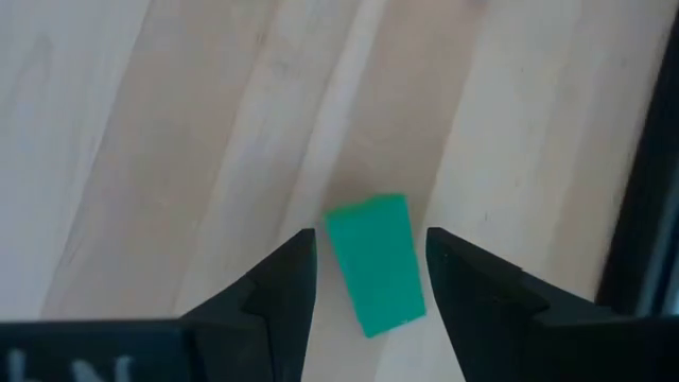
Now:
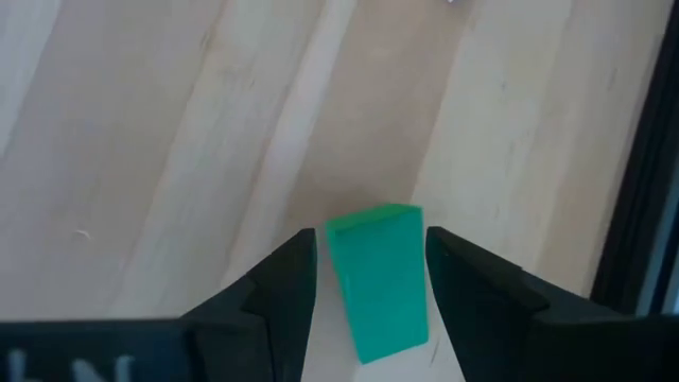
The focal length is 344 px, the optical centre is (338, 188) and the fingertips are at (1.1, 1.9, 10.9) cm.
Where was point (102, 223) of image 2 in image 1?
[172, 209]
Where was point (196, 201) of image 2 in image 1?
[248, 190]
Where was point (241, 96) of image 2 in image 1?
[287, 93]
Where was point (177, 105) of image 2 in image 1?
[234, 102]
